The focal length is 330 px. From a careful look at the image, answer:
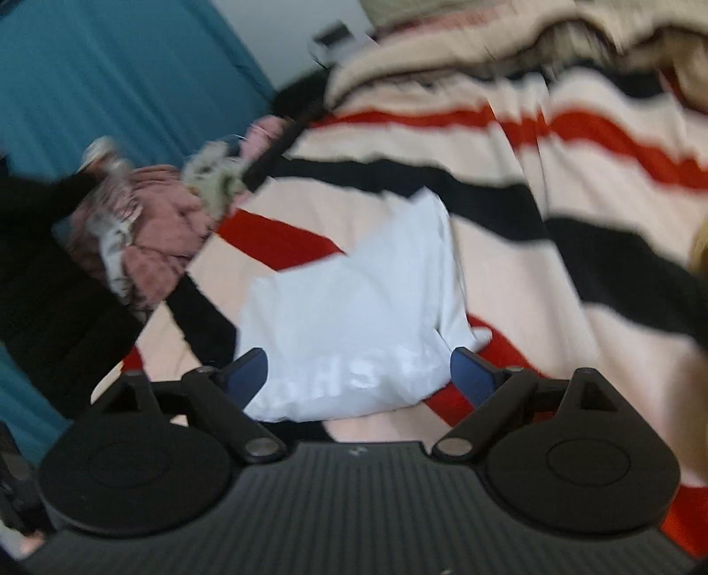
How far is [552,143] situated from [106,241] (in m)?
1.268

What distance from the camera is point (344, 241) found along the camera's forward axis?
47.4 cm

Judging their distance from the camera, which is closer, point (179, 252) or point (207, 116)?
point (179, 252)

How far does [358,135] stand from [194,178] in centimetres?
95.2

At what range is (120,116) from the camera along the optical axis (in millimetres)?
1209

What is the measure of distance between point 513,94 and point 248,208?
612mm

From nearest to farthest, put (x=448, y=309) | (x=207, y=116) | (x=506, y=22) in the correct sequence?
(x=448, y=309)
(x=506, y=22)
(x=207, y=116)

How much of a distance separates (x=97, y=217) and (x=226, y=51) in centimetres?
125.4

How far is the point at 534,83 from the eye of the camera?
0.470 meters

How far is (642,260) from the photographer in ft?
0.669

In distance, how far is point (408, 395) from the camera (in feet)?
0.890

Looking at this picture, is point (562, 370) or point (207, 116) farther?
point (207, 116)

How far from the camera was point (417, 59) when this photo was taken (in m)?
0.666

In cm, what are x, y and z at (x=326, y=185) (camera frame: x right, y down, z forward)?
(-6.1, -16.5, 60.5)

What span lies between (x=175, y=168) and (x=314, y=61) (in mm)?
886

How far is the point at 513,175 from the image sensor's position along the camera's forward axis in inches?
14.54

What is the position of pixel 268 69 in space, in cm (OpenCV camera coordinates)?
(-53.8, -120.8, 162.8)

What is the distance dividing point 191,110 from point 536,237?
1813 mm

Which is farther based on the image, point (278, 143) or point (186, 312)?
point (278, 143)

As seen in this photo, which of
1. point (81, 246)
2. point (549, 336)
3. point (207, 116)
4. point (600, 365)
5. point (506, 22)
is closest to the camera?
point (600, 365)

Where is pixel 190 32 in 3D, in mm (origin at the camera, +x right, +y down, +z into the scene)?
(-956, -1361, 1302)

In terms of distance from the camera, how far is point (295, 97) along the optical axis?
4.991ft

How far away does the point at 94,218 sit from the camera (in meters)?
0.906
